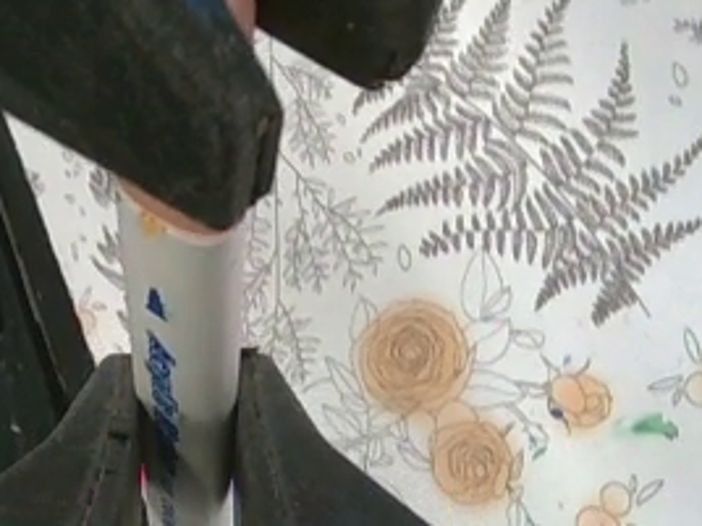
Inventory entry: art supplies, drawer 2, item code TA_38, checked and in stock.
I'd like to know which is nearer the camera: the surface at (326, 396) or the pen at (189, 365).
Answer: pen at (189, 365)
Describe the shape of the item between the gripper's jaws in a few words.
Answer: A long, straight cylinder
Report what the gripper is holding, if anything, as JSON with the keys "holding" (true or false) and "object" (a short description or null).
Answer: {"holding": true, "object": "white marker-like cylinder with blue lettering"}
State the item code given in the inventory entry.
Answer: The item code is TA_38.
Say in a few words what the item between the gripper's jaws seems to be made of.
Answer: Probably smooth plastic
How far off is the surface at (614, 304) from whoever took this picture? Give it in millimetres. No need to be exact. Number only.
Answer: 344
